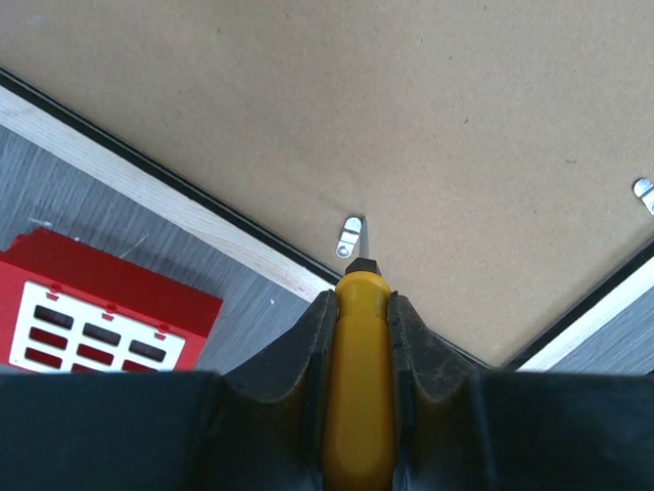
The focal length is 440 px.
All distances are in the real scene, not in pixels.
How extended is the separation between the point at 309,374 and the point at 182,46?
6.00 inches

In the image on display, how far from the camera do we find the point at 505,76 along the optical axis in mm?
173

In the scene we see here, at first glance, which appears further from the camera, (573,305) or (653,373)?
(653,373)

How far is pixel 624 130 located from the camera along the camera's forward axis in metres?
0.179

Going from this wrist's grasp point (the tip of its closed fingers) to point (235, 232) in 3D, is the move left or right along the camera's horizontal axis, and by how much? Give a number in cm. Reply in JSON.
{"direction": "left", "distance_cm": 5.2}

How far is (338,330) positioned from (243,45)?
0.122 meters

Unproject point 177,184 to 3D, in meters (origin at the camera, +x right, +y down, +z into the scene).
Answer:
(-0.065, -0.027, 0.200)

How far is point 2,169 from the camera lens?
0.711 ft

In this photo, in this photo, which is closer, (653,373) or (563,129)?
(563,129)

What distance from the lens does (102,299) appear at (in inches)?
8.35

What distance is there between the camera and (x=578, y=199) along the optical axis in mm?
196

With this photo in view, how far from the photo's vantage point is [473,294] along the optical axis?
225 mm

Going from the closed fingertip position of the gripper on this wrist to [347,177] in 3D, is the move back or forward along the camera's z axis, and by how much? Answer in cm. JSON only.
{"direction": "forward", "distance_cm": 5.0}

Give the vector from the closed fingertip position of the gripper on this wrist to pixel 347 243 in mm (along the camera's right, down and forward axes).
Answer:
(-1, -20, 67)

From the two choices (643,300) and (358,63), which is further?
(643,300)

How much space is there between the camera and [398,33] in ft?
0.553

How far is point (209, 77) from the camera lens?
184 millimetres

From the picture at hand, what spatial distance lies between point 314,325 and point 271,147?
10.8 cm

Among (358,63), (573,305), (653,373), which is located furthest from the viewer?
(653,373)

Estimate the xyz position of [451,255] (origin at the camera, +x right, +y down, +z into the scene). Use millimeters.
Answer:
(62, 5, 215)

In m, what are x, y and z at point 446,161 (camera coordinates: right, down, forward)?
(0.053, -0.037, 0.192)

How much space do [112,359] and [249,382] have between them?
18.1cm

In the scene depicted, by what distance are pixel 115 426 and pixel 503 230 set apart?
20.1 cm

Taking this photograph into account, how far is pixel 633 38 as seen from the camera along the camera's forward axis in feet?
0.532

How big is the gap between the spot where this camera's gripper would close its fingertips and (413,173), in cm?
7.5

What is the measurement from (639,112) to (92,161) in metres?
0.231

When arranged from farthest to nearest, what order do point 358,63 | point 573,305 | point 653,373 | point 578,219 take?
1. point 653,373
2. point 573,305
3. point 578,219
4. point 358,63
